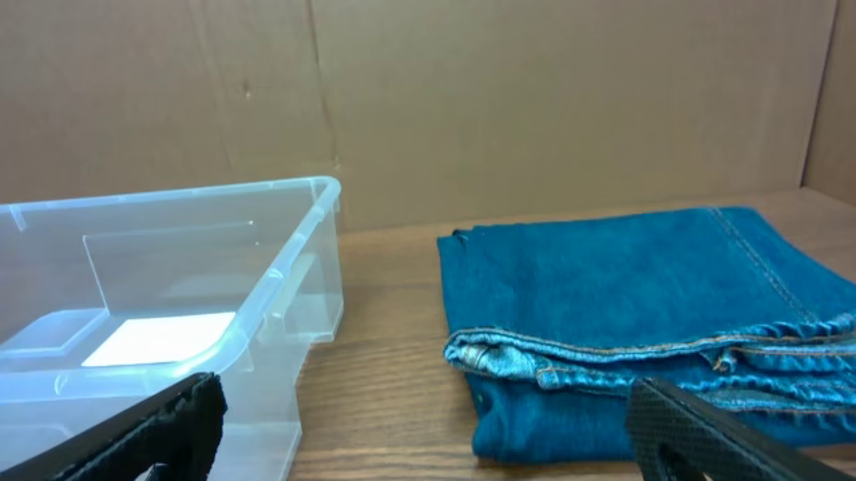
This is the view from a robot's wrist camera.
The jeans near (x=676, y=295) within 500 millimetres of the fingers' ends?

yes

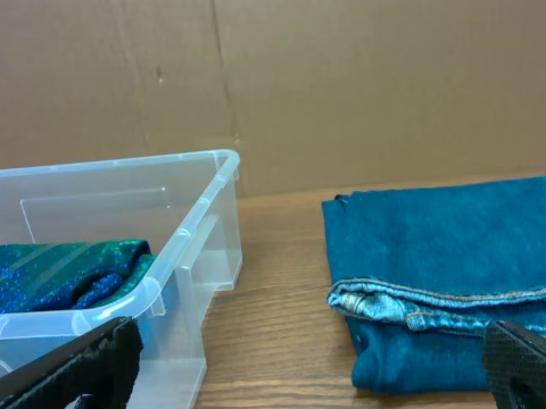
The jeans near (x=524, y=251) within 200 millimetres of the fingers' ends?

no

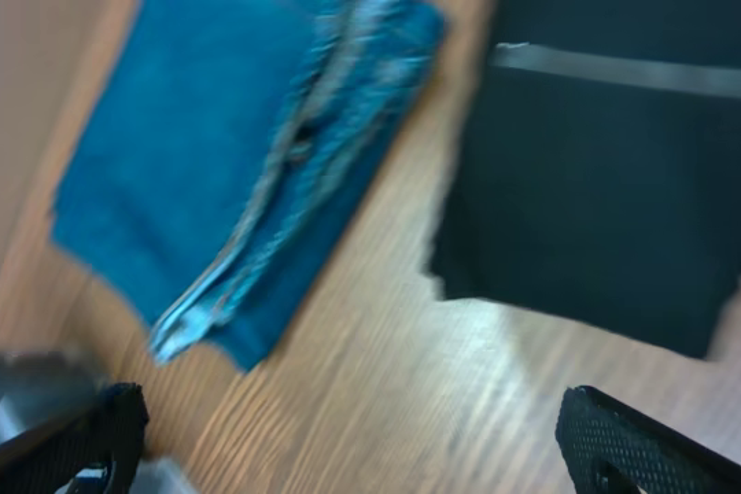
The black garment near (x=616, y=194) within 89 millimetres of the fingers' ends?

no

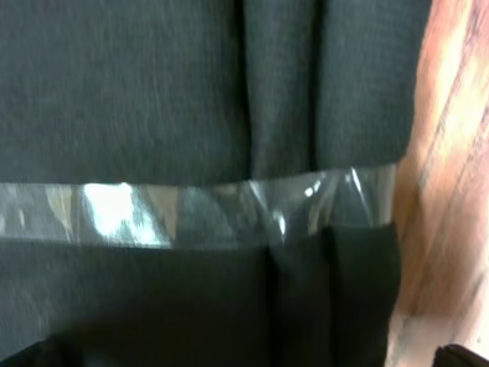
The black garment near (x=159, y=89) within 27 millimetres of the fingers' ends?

no

